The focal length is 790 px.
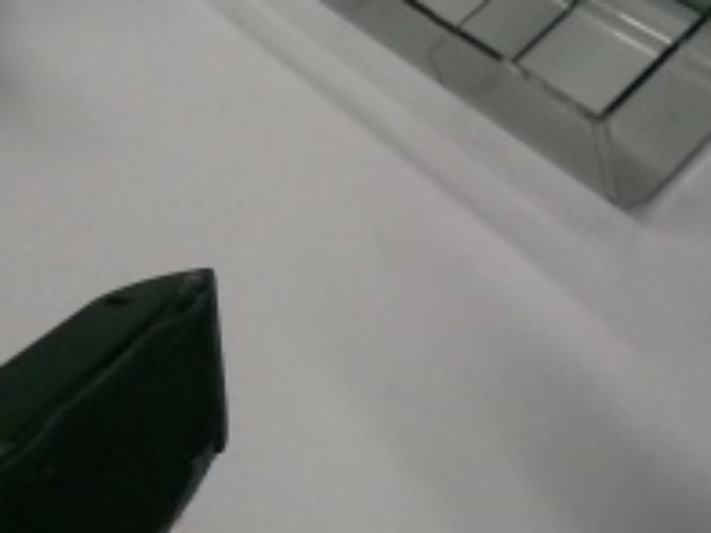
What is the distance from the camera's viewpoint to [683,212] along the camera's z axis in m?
0.179

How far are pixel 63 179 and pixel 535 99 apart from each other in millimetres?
163

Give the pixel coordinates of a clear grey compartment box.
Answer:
(665, 117)

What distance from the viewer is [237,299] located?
8.62 inches

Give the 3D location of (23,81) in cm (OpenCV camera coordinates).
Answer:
(-11.3, -6.5, 30.0)

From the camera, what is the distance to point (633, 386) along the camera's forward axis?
0.165 meters

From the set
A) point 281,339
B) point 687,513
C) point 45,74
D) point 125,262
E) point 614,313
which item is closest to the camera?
point 687,513

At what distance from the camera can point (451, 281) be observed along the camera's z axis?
7.70 inches

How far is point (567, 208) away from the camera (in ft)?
0.629

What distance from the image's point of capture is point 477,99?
20.7 centimetres

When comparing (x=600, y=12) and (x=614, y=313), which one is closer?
(x=614, y=313)

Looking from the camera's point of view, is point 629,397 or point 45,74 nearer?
point 629,397

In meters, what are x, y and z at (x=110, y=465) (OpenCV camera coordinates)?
(-0.020, 0.017, 0.072)

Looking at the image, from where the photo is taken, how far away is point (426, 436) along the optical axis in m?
0.180

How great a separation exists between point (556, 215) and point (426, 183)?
0.126 feet

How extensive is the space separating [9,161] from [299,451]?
15.4cm

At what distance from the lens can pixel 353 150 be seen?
0.748 ft

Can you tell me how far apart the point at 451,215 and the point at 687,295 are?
64 millimetres
